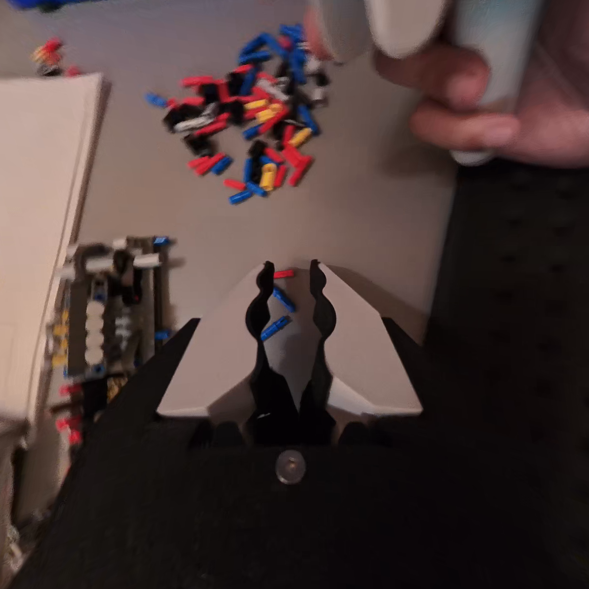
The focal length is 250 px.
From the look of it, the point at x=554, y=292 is 13.0 cm from the camera.
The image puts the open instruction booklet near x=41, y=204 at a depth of 18.8 cm.
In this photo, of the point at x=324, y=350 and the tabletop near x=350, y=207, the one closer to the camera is the point at x=324, y=350.
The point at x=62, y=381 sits 17.1 cm from the camera.
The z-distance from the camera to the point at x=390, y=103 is 17.6 cm.
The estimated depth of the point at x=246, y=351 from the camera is 8.1 cm.
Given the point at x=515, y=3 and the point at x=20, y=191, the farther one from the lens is the point at x=20, y=191.
